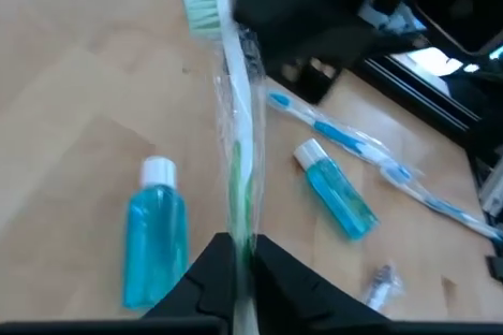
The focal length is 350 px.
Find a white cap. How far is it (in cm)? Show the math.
Location: (159, 171)
Opposite edges: (142, 171), (175, 172)
Span in the image = √((175 - 142)² + (172 - 171)²) = 33 px
Physical span ≈ 2.1 cm
Distance from the camera = focal length · physical span / span in the image = 350 · 2.1 / 33 = 22.3 cm
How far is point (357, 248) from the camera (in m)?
0.28
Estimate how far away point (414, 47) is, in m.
0.42
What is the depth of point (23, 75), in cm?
23.1
